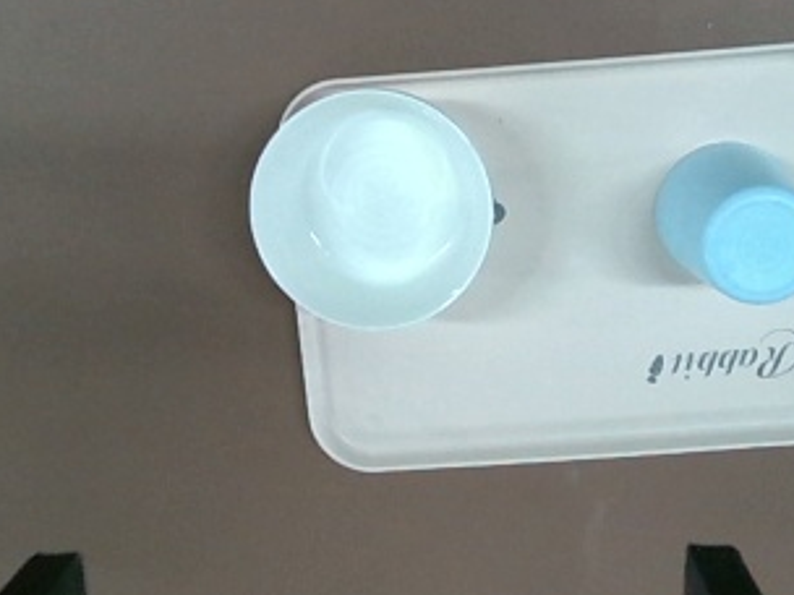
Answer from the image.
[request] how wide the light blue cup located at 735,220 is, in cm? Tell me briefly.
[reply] I'd put it at 6.3 centimetres.
